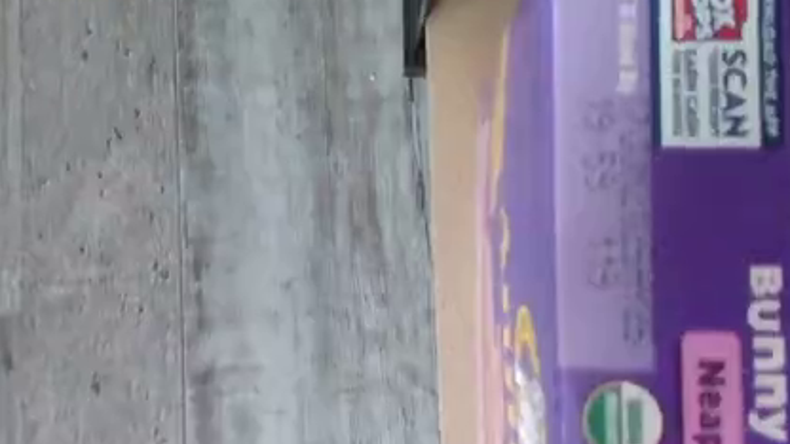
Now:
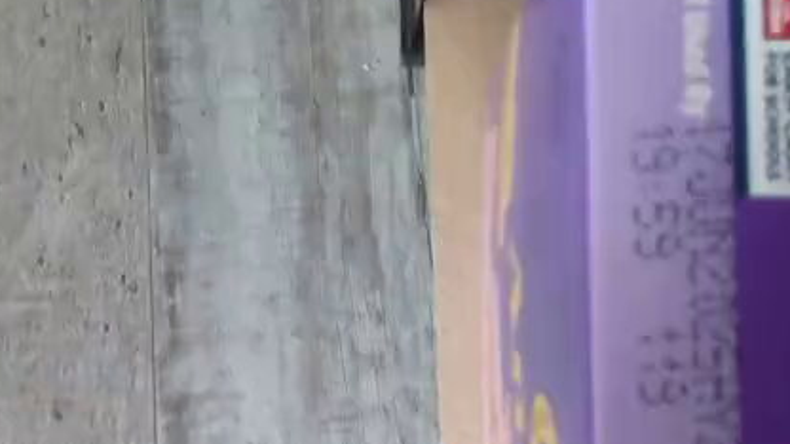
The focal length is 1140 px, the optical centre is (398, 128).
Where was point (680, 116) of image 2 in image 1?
[616, 93]
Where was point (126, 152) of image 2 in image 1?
[158, 153]
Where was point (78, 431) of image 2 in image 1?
[115, 401]
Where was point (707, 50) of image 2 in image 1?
[634, 49]
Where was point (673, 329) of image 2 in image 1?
[609, 237]
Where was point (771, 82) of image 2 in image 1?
[677, 70]
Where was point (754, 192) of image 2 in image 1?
[665, 144]
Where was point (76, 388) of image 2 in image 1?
[114, 362]
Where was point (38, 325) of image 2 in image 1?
[80, 307]
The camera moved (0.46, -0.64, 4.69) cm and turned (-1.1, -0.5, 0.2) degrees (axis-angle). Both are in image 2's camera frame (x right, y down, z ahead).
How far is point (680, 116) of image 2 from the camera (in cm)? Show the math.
In image 1: (616, 93)
Lens distortion: small
With the camera's turn undone = (616, 93) rotated by (1.1, 0.5, -0.2) degrees = (626, 70)
Parallax in x = 626 - 680 = -54 px
Pixels from centre = 626 - 398 = 228 px
Depth = (focal length * move right - pixels from centre * move ahead) / parallax = (1140 * 0.46 - 228 * 4.69) / (-54) = (524.4 - 1069.32) / (-54) = -544.92 / (-54) = 10.1 cm
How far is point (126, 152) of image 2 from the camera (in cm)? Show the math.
In image 1: (158, 153)
Lens distortion: small
With the camera's turn undone = (158, 153) rotated by (1.1, 0.5, -0.2) degrees = (168, 132)
Parallax in x = 168 - 126 = 42 px
Pixels from centre = 168 - 398 = -230 px
Depth = (focal length * move right - pixels from centre * move ahead) / parallax = (1140 * 0.46 - (-230) * 4.69) / 42 = (524.4 - (-1078.7)) / 42 = 1603.1 / 42 = 38.2 cm
